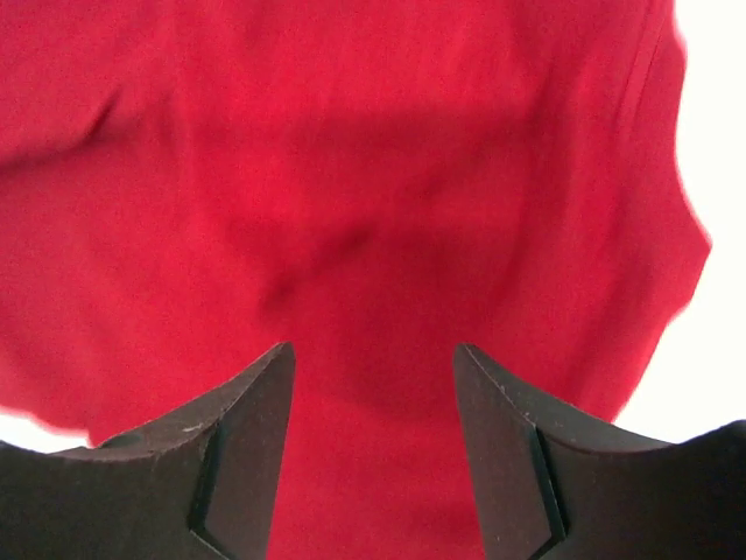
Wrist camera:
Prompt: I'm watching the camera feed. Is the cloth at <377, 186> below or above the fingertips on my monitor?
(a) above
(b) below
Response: a

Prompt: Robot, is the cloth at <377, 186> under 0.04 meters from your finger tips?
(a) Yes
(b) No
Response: b

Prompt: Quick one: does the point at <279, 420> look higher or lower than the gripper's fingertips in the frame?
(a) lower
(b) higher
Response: a

